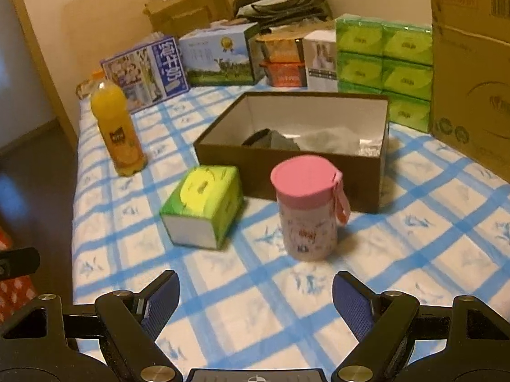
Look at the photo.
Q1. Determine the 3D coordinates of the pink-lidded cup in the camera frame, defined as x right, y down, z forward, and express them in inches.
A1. 2.8, 0.6, 17.5

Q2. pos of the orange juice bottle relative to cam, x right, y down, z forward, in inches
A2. -12.7, -6.1, 29.3

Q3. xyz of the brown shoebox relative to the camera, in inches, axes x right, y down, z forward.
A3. 0.0, -1.9, 23.4

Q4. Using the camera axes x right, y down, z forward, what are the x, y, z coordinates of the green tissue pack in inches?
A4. -3.3, 0.7, 20.9

